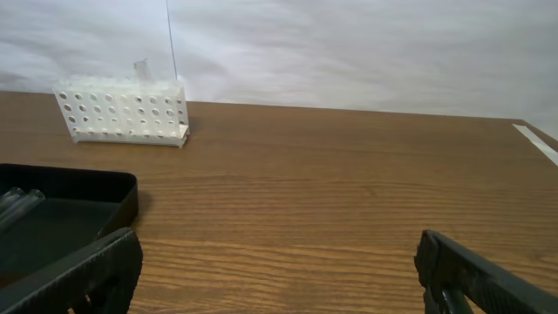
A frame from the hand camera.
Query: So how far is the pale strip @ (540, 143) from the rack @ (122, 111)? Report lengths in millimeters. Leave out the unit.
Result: 744
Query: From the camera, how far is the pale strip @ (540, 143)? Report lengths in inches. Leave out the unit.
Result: 21.1
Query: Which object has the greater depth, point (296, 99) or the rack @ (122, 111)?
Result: point (296, 99)
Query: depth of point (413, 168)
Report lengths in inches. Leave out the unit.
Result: 17.7
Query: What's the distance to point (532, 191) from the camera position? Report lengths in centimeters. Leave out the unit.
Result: 41.6
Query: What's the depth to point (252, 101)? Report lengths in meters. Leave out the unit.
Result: 0.621
